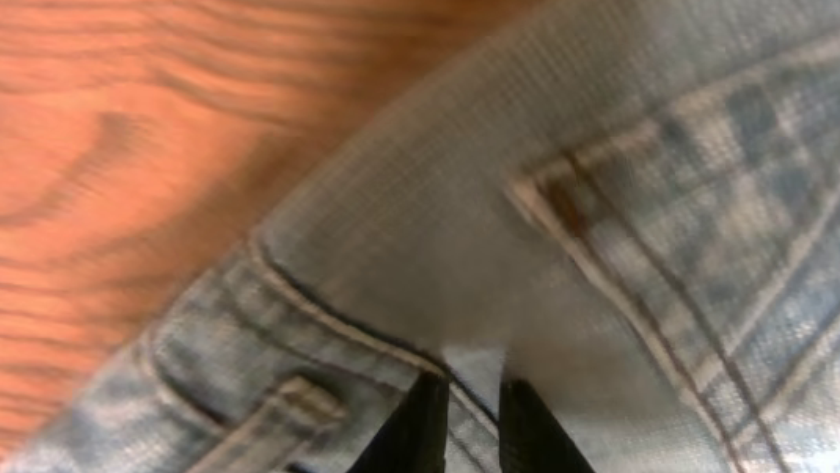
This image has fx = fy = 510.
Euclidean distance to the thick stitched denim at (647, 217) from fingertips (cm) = 4.6
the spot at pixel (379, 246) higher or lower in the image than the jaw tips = higher
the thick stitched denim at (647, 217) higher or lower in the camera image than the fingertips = higher
